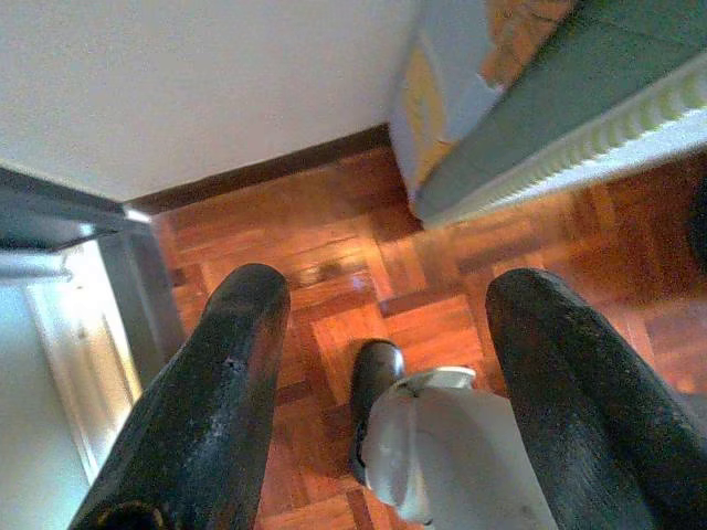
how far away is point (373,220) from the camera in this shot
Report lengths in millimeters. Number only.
665
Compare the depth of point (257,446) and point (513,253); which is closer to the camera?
point (257,446)
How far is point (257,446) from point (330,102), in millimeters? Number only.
432
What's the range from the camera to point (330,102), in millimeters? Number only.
457
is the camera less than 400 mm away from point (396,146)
No
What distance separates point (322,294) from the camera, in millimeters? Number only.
662
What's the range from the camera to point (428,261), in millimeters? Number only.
669
